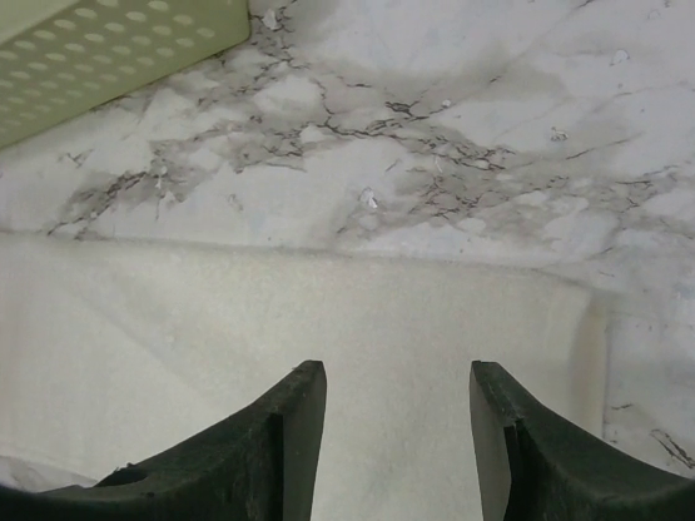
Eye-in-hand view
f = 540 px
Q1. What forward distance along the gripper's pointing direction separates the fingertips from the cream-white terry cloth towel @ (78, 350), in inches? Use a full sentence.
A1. Along the gripper's pointing direction, the cream-white terry cloth towel @ (78, 350) lies ahead of the fingertips by 5.0 inches.

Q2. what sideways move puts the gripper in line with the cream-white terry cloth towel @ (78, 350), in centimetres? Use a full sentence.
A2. Laterally, the cream-white terry cloth towel @ (78, 350) lies away from the gripper tips by 22.2 centimetres to the left.

